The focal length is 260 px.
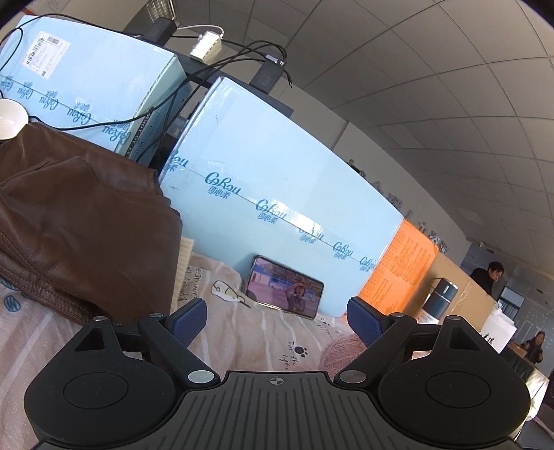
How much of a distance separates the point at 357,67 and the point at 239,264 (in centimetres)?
299.5

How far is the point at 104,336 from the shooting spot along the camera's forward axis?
0.071 m

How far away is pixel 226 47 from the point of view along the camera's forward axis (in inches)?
131.12

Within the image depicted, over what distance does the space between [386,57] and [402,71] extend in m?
0.226

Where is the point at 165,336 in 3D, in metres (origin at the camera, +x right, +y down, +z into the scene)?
(-0.039, 0.034, 0.079)

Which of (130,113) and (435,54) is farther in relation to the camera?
(435,54)

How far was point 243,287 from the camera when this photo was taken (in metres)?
0.413

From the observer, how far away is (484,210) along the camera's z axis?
11.347 feet

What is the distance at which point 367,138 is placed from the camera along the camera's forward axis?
420.3cm

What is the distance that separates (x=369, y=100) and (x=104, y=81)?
3.536m

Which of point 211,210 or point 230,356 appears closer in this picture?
point 230,356

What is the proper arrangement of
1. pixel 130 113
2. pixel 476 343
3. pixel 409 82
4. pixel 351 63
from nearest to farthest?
pixel 476 343
pixel 130 113
pixel 409 82
pixel 351 63

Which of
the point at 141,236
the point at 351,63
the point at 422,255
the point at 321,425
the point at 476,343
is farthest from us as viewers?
the point at 351,63

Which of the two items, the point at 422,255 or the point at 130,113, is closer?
the point at 130,113

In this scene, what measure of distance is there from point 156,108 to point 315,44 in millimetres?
2978

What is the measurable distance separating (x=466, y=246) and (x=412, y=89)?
488.4cm

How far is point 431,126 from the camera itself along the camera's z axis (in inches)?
102.34

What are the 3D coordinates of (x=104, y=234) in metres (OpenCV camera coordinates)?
(-0.152, -0.004, 0.190)

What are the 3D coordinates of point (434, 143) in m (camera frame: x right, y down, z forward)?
(2.162, -1.319, 2.939)

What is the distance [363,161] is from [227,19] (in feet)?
10.704

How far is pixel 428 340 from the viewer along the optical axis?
8.3cm

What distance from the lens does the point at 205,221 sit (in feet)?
1.227

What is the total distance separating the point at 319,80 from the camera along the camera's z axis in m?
3.241
